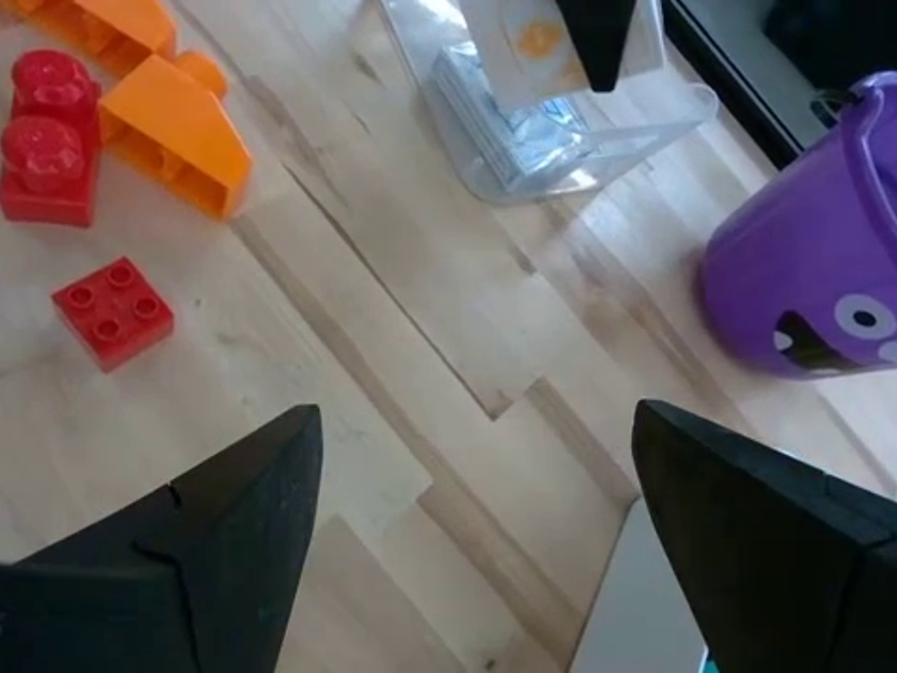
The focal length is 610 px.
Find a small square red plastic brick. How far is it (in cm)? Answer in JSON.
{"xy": [114, 311], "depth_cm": 23.2}
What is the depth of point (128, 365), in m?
0.246
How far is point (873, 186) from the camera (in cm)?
27.1
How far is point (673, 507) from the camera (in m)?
0.093
